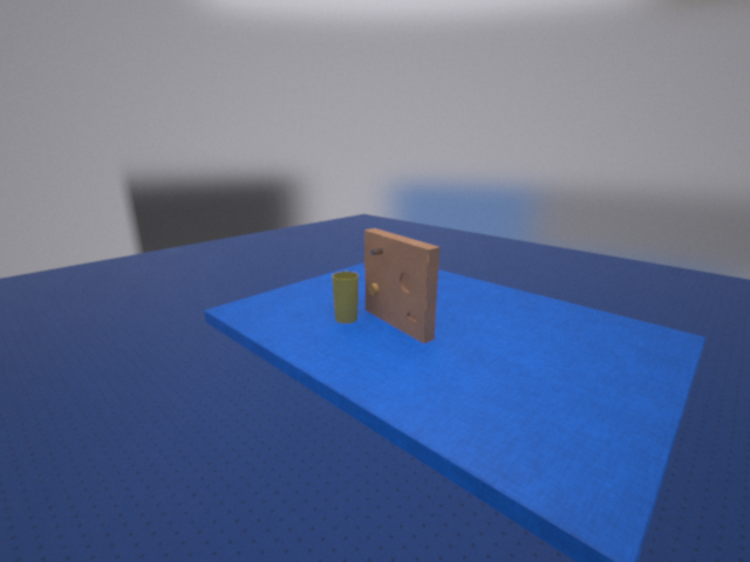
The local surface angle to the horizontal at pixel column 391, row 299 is 90°.
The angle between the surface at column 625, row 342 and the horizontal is 0°.
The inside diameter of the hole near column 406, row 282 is 36 mm.
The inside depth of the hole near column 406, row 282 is 7 mm.
